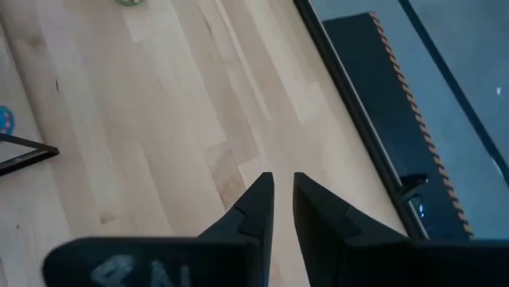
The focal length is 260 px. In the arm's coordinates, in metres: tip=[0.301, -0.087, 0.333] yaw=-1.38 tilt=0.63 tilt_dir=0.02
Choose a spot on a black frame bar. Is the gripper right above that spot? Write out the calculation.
Black frame bar: at (44, 151)
Going straight down, the gripper lands at: (235, 203)
Gap right in the image ≈ -0.301 m
Gap up in the image ≈ 0.076 m
Image right, in the arm's axes = (cos(yaw), sin(yaw)) = (cos(-1.38), sin(-1.38)) = (0.190, -0.982)
Image up, in the arm's axes = (-sin(yaw), cos(yaw)) = (0.982, 0.190)
Move = gap right * image right + gap up * image up = -0.301 * (0.190, -0.982) + 0.076 * (0.982, 0.190) = (0.017, 0.310) m
New position = tip + move = (0.301, -0.087) + (0.017, 0.310) = (0.318, 0.223) m
Distance to move = sqrt(0.017^2 + 0.310^2) = 0.310 m
Lined up (within 0.02 m)? 0.310 >= 0.02, so no
